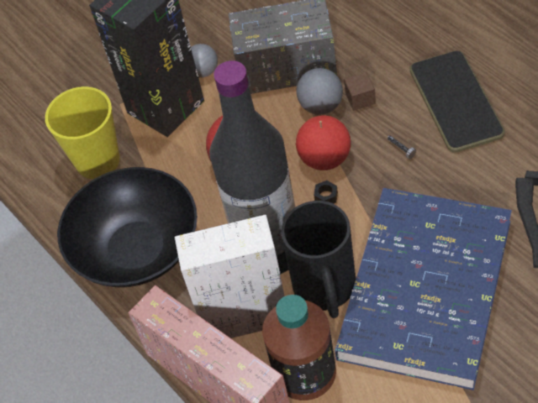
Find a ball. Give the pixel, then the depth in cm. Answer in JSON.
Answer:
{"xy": [319, 91], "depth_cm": 133.2}

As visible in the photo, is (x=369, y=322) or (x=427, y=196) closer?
(x=369, y=322)

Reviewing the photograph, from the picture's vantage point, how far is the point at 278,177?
3.679 feet

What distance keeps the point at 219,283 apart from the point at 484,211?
321 mm

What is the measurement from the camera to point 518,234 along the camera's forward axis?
4.080 feet

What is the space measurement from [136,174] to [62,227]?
0.352 ft

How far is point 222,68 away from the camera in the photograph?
1.033 meters

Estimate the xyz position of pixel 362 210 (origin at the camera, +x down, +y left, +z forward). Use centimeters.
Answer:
(1.0, -10.8, 128.7)

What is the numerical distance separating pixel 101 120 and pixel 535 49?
0.546 meters

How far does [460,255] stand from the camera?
1210mm

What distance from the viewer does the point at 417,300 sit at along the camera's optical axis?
3.886 ft

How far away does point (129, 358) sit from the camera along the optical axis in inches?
80.76

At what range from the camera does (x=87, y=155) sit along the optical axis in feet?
4.303

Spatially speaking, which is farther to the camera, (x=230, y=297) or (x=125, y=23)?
(x=125, y=23)

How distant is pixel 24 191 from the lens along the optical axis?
1.363m

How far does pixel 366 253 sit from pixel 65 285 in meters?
1.067

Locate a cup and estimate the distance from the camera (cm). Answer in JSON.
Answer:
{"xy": [81, 120], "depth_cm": 135.5}

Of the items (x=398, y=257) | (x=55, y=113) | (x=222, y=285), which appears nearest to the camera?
(x=222, y=285)

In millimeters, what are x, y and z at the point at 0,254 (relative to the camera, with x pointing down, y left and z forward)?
(106, 535, 2222)
